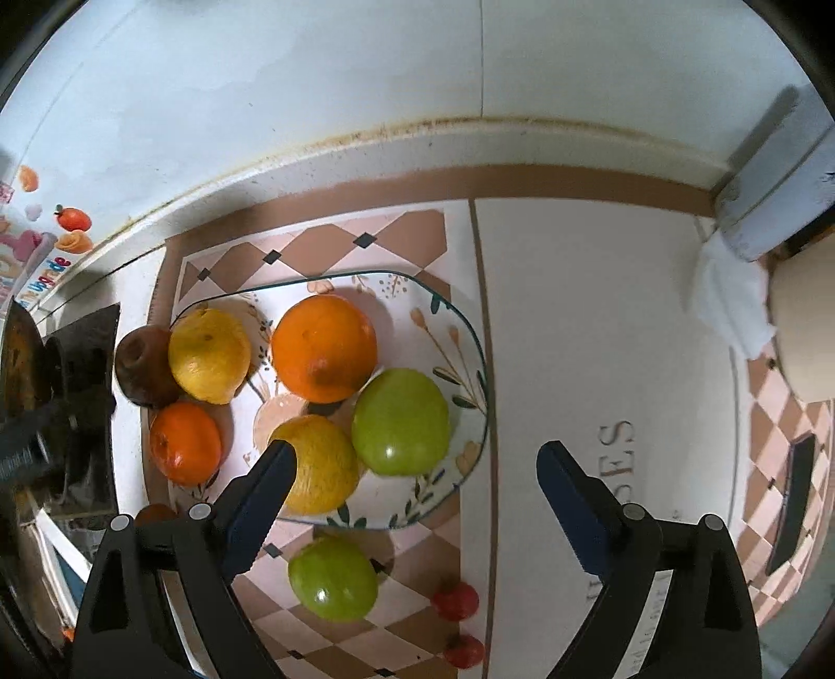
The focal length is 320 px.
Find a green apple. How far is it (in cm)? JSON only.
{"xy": [401, 413], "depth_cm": 15.1}
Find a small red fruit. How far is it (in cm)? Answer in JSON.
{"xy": [456, 604], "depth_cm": 15.8}
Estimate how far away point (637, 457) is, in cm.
17.9
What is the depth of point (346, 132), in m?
0.201
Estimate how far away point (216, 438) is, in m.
0.197
